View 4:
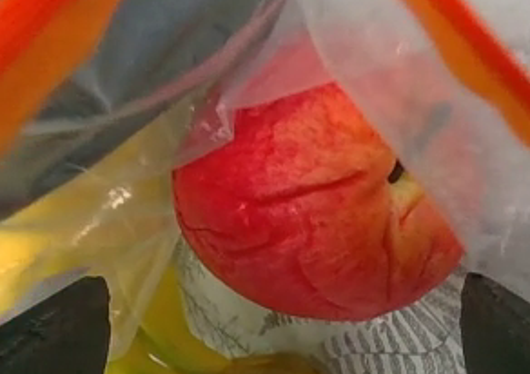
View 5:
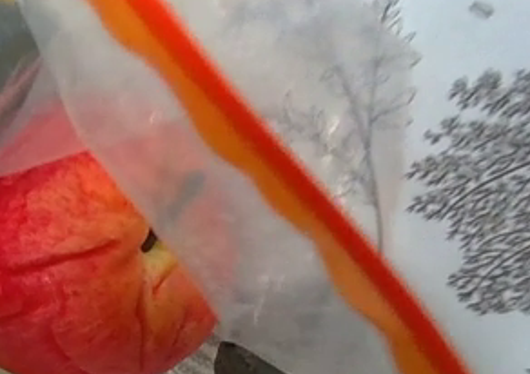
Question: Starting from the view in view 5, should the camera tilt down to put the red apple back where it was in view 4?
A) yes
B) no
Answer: A)

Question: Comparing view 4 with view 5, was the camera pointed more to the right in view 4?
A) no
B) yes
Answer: A)

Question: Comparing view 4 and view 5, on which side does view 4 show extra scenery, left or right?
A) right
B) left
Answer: B)

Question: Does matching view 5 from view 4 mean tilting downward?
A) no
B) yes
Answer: A)

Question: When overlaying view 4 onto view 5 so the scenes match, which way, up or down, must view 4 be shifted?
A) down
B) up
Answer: A)

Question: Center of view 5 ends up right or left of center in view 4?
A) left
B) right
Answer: B)

